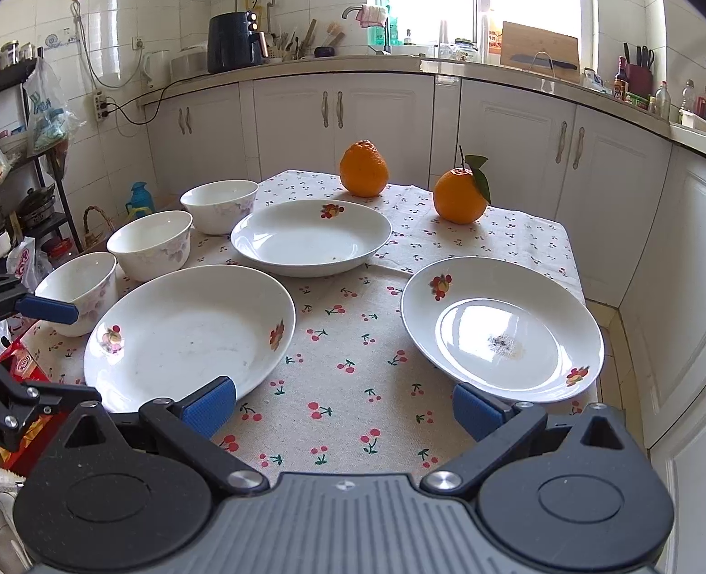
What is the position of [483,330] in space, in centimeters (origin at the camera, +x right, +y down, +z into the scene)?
(11.6, 3.8, 28.1)

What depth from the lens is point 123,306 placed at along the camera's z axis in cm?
26.1

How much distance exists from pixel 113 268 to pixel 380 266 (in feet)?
0.926

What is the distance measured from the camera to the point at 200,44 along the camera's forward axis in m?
1.294

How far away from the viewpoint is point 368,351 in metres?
0.267

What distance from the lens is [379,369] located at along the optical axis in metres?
0.251

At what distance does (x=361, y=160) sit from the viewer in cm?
51.4

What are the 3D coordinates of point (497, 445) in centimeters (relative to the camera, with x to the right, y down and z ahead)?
(3.4, 3.6, 6.7)

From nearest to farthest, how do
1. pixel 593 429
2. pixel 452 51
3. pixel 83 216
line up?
pixel 593 429, pixel 452 51, pixel 83 216

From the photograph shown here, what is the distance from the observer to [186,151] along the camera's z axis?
5.038 ft

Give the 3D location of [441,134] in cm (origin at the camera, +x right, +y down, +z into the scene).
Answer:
(29.8, -51.7, 103.4)

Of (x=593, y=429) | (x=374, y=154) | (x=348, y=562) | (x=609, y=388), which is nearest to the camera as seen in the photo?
(x=348, y=562)

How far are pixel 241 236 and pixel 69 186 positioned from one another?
1636 millimetres

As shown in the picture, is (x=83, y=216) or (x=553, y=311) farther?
(x=83, y=216)

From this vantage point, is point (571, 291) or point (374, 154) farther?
point (374, 154)

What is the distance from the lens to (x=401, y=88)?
3.267 feet

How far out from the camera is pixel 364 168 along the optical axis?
517mm

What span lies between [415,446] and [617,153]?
112.8 centimetres

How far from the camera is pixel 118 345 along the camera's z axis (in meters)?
0.239

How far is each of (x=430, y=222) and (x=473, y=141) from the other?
71.4 centimetres

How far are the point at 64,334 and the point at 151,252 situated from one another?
0.130 meters

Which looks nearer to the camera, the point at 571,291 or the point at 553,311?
the point at 553,311

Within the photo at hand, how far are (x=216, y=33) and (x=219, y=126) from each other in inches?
18.59
